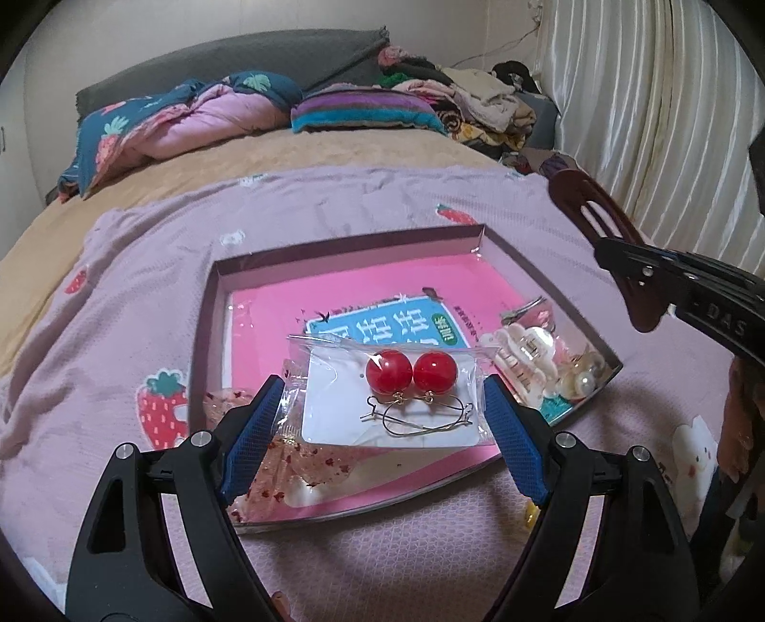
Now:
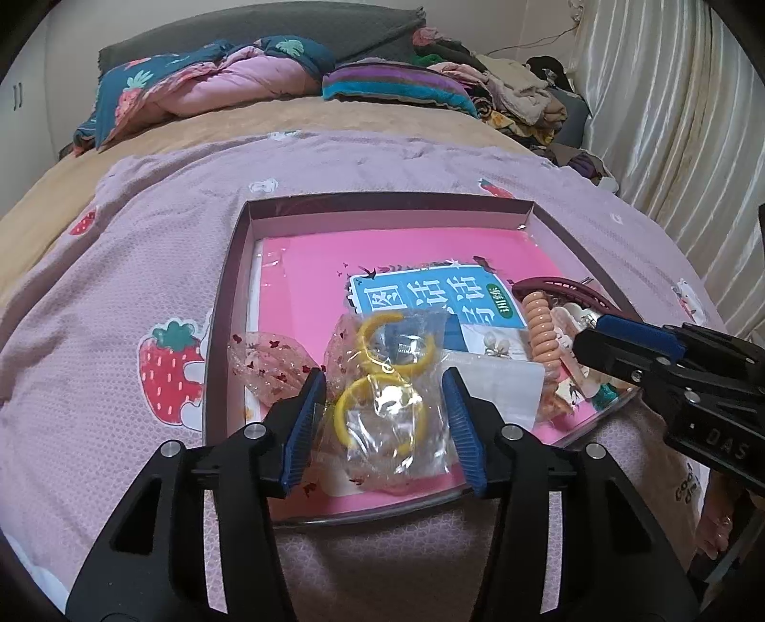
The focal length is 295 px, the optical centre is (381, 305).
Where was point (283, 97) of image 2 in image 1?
[255, 133]
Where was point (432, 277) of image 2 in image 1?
[380, 314]
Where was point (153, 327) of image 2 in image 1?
[146, 377]
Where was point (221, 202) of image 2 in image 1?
[196, 257]
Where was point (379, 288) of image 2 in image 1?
[332, 330]
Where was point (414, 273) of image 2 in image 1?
[363, 312]
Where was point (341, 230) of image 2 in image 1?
[300, 277]
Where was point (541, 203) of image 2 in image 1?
[496, 222]
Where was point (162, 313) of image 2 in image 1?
[153, 365]
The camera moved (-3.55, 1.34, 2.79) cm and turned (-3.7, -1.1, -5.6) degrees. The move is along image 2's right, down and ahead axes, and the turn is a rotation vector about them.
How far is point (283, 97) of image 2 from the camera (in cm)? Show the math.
Same point in image 1: (255, 133)
Lens distortion: too large to triangulate
Depth by eye ≈ 89.3 cm
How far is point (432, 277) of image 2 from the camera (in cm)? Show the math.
Same point in image 1: (380, 314)
Lens distortion: small
Without the rotation = (380, 314) rotated by (3.7, 1.1, 5.6) degrees = (386, 295)
Disparity in x = 386 − 432 = -46 px
Pixels from centre = 386 − 381 = 5 px
Depth = (focal length × move right − pixels from centre × move ahead) / disparity = (295 × (-3.55) − 5 × 2.79) / (-46) = (-1047.25 − 13.95) / (-46) = -1061.2 / (-46) = 23.1 cm
